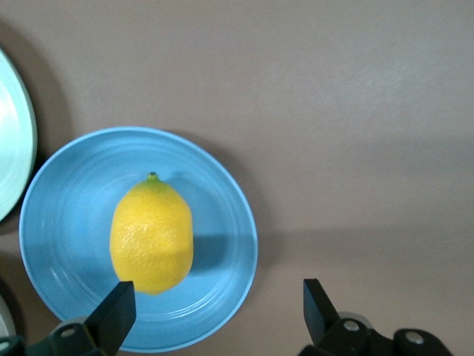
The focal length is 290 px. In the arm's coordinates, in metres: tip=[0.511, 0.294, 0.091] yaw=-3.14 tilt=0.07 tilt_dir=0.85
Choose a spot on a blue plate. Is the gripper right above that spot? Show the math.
Blue plate: pixel (221, 216)
Where the gripper would land: (229, 233)
Offset right in the image: about -0.007 m
Offset up in the image: about 0.015 m
Image right, in the arm's axes = (cos(yaw), sin(yaw)) = (cos(-3.14), sin(-3.14)) = (-1.000, -0.002)
Image up, in the arm's axes = (-sin(yaw), cos(yaw)) = (0.002, -1.000)
Move = offset right * image right + offset up * image up = -0.007 * (-1.000, -0.002) + 0.015 * (0.002, -1.000) = (0.007, -0.015) m
Target = tip + move = (0.511, 0.294) + (0.007, -0.015) = (0.518, 0.279) m
Distance to move = sqrt(0.007^2 + (-0.015)^2) = 0.017 m
Lined up (within 0.02 m)? 0.017 < 0.02, so yes
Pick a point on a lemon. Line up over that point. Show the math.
Lemon: pixel (152, 233)
Where the gripper would land: (229, 233)
Offset right in the image: about -0.051 m
Offset up in the image: about 0.017 m
Image right, in the arm's axes = (cos(yaw), sin(yaw)) = (cos(-3.14), sin(-3.14)) = (-1.000, -0.002)
Image up, in the arm's axes = (-sin(yaw), cos(yaw)) = (0.002, -1.000)
Move = offset right * image right + offset up * image up = -0.051 * (-1.000, -0.002) + 0.017 * (0.002, -1.000) = (0.051, -0.017) m
Target = tip + move = (0.511, 0.294) + (0.051, -0.017) = (0.562, 0.277) m
Distance to move = sqrt(0.051^2 + (-0.017)^2) = 0.054 m
Lined up before the move (within 0.02 m)? 0.054 >= 0.02, so no
